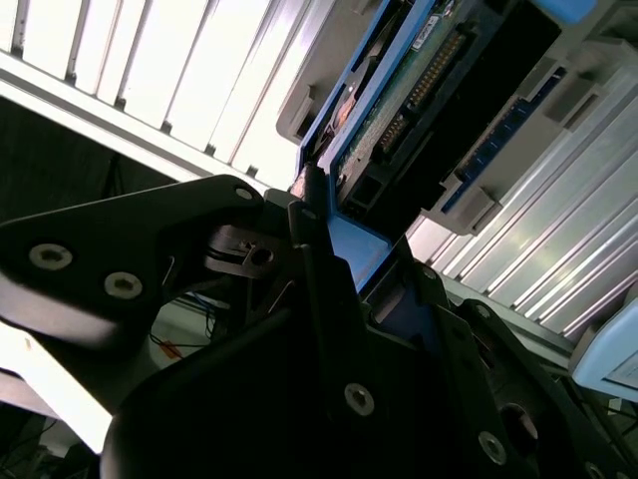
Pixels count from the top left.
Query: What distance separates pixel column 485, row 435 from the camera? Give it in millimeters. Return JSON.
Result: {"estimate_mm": 71}
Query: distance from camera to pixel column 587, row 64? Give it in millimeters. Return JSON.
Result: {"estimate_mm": 294}
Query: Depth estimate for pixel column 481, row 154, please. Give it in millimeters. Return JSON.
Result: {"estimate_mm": 322}
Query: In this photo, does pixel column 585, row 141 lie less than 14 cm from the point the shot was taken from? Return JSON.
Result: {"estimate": false}
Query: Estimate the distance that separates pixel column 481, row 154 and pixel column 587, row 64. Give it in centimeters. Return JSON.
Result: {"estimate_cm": 9.7}
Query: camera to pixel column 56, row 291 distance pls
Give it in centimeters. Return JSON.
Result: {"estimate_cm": 6.3}
